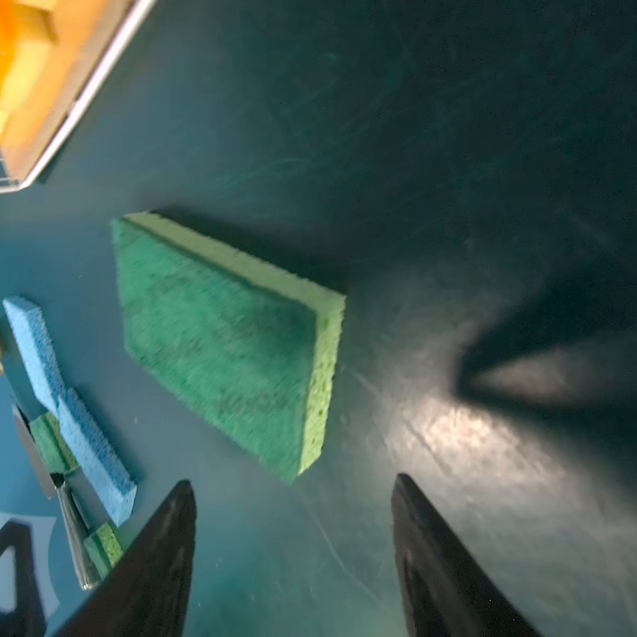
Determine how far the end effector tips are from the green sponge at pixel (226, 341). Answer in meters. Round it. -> I'd put it at 0.06 m.
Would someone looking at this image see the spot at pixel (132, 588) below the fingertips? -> Yes.
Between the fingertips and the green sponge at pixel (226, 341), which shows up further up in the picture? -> The green sponge at pixel (226, 341) is further up in the picture.
